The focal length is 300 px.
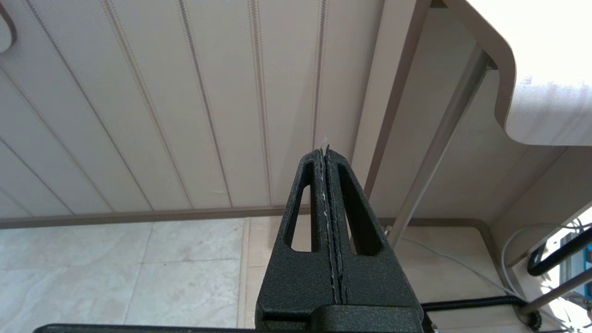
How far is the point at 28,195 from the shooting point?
0.954 metres

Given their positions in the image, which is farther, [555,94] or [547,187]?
[547,187]

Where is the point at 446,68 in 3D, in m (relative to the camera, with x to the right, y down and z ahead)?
(0.298, -0.203, 0.594)

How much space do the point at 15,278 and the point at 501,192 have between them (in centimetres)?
146.3

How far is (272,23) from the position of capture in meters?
0.566

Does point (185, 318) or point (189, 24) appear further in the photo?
point (185, 318)

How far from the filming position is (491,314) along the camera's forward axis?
81.4 centimetres

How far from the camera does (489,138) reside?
71.9 centimetres

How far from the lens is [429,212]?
96.9 centimetres

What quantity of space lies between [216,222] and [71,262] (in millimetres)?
449

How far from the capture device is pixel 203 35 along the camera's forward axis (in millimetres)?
579

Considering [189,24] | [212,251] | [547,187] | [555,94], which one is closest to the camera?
[555,94]

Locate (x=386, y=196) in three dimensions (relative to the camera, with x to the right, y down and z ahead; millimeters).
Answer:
(269, 77, 899)

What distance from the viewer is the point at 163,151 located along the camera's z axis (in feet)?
2.684

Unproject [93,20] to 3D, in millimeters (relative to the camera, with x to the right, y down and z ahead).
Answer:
(-375, -277, 549)

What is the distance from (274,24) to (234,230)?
2.142 feet

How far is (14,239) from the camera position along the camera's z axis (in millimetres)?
977

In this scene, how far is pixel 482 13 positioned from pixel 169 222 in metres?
1.000

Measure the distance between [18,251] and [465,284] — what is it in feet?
4.521

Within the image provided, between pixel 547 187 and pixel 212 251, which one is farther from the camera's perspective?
pixel 212 251

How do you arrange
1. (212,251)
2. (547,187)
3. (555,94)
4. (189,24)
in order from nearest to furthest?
(555,94) < (189,24) < (547,187) < (212,251)

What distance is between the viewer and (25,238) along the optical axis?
38.41 inches

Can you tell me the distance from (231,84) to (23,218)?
951mm
